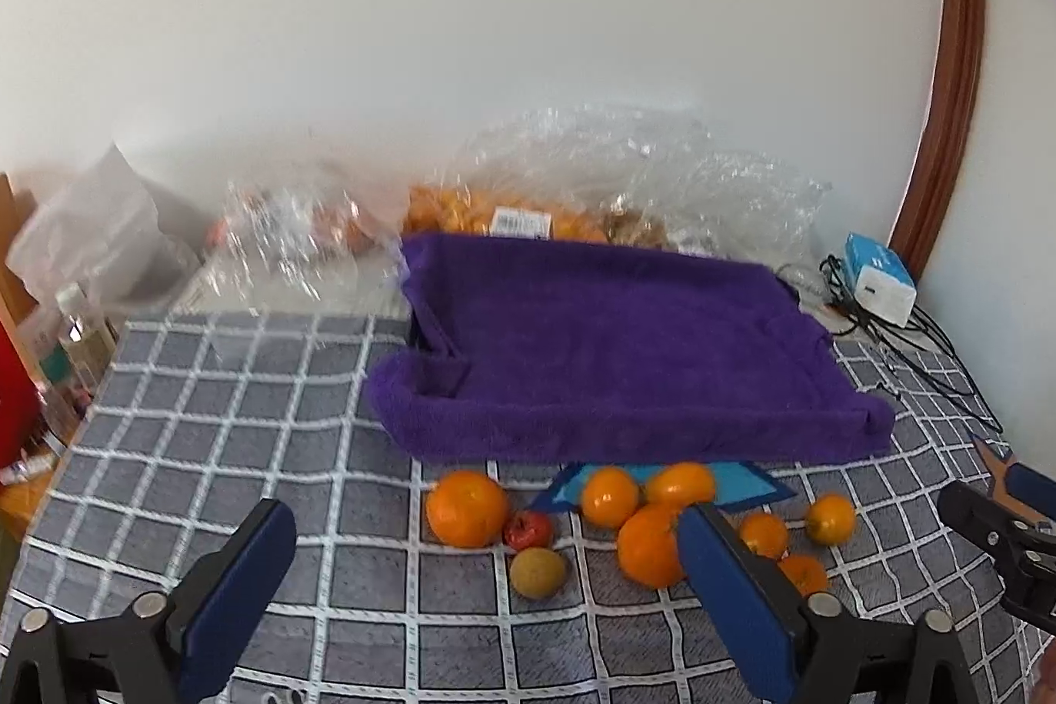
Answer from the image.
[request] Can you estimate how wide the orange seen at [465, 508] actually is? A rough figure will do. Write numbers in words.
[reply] Thirty-nine millimetres.
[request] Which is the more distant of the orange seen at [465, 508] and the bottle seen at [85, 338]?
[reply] The bottle.
